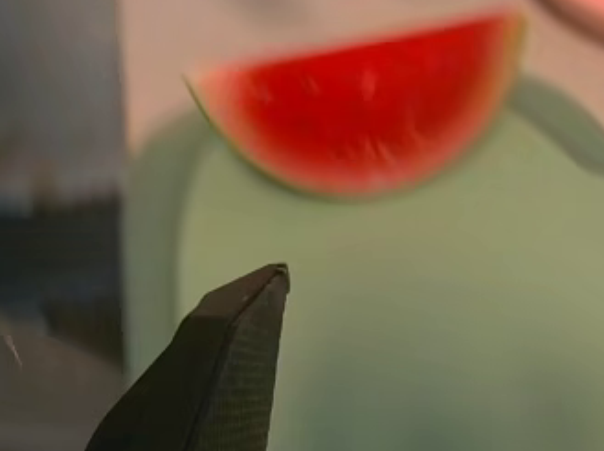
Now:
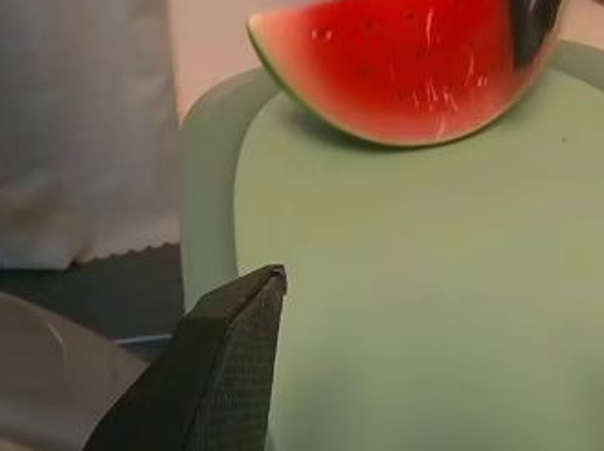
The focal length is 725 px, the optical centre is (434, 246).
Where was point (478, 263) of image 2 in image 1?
[405, 335]
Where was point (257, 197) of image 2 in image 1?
[200, 255]
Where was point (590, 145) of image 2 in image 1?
[523, 202]
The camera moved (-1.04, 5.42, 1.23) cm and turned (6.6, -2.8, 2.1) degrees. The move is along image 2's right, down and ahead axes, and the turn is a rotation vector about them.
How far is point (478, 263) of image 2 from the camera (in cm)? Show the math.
Same point in image 1: (405, 335)
Lens distortion: small
Without the rotation = (405, 335) rotated by (-6.6, 2.8, -2.1) degrees = (445, 422)
Disparity in y = 422 - 263 = 159 px
Pixels from centre = 422 - 246 = 176 px
Depth = (focal length · move down - pixels from centre · move ahead) / disparity = (725 · 5.42 - 176 · 1.23) / 159 = (3929.5 - 216.48) / 159 = 3713.02 / 159 = 23.4 cm
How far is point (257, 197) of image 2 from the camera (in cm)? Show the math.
Same point in image 1: (200, 255)
Lens distortion: small
Without the rotation = (200, 255) rotated by (-6.6, 2.8, -2.1) degrees = (239, 346)
Disparity in y = 346 - 197 = 149 px
Pixels from centre = 346 - 246 = 100 px
Depth = (focal length · move down - pixels from centre · move ahead) / disparity = (725 · 5.42 - 100 · 1.23) / 149 = (3929.5 - 123) / 149 = 3806.5 / 149 = 25.5 cm
